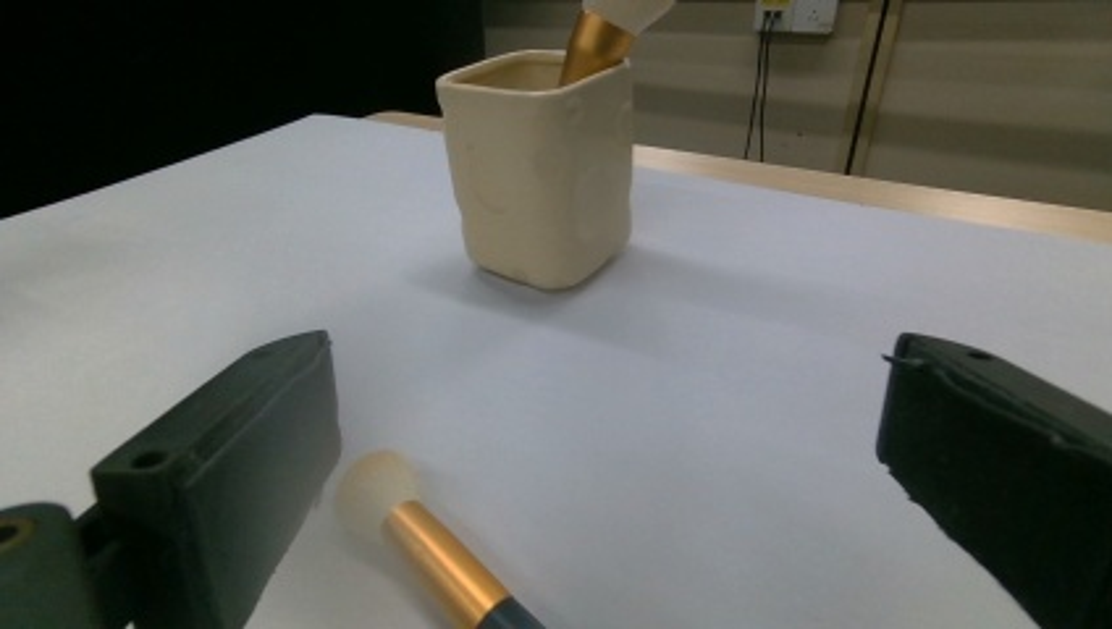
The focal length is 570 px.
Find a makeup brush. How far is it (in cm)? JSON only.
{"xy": [381, 507], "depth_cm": 18.1}
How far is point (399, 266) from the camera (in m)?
0.353
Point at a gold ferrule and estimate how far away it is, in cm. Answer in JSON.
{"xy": [599, 45], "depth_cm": 27.6}
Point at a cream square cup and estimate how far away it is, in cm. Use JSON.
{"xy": [538, 137], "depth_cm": 25.7}
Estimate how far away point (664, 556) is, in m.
0.183
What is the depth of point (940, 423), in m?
0.076
